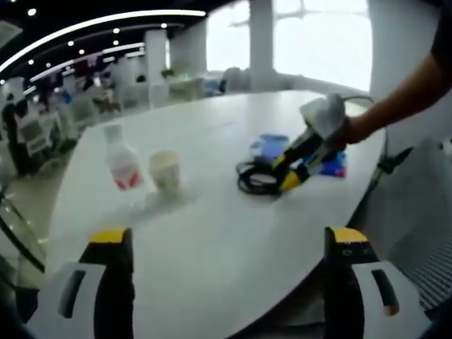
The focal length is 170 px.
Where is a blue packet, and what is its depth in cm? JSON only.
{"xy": [270, 146], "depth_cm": 50.5}
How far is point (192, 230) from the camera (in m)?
0.271
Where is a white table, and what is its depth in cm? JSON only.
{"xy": [202, 236], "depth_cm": 26.1}
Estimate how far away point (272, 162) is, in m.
0.395
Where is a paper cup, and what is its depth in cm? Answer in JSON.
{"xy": [164, 169], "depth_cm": 30.1}
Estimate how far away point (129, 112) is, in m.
2.013
